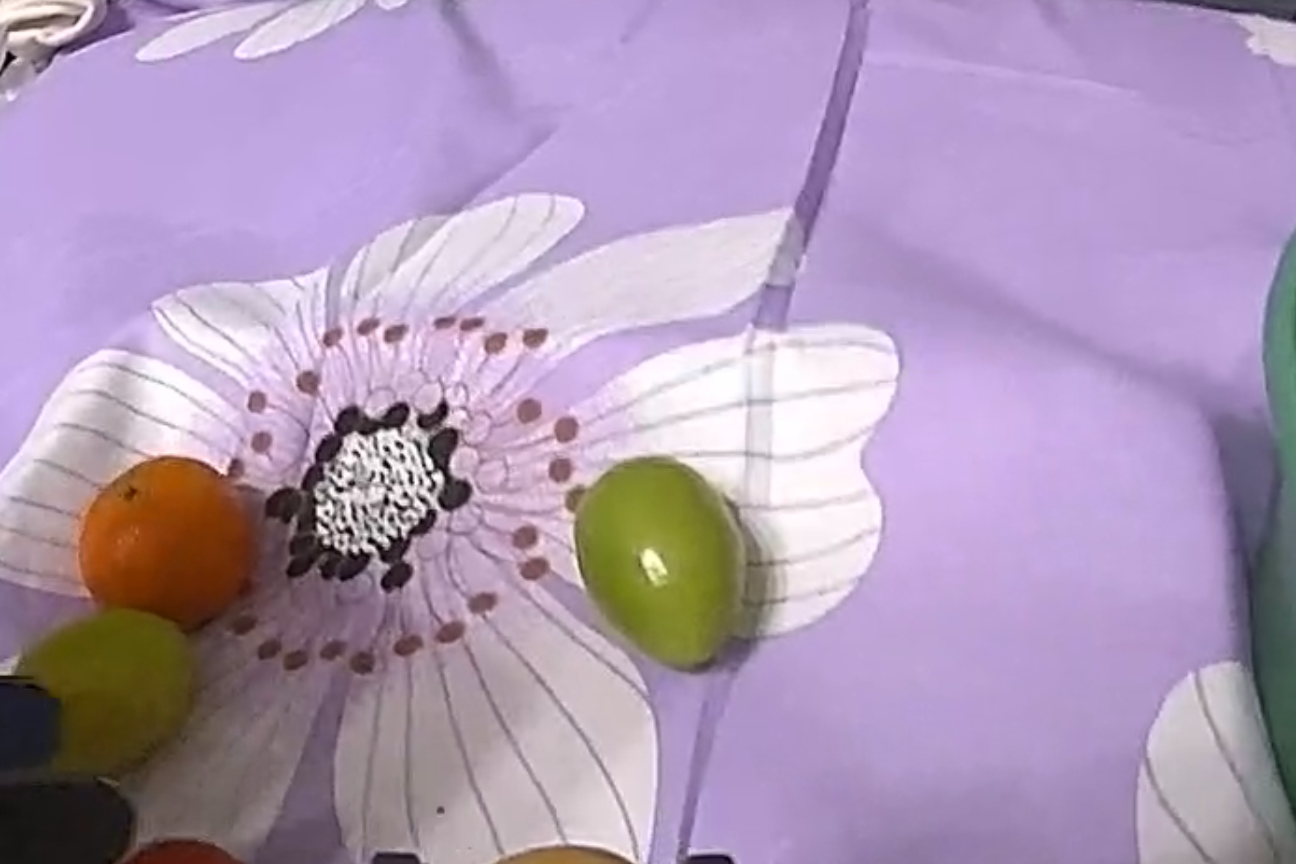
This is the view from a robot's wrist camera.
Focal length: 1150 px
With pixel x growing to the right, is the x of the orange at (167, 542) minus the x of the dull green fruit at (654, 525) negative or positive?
negative
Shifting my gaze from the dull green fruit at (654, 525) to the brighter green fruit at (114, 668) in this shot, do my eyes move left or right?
left
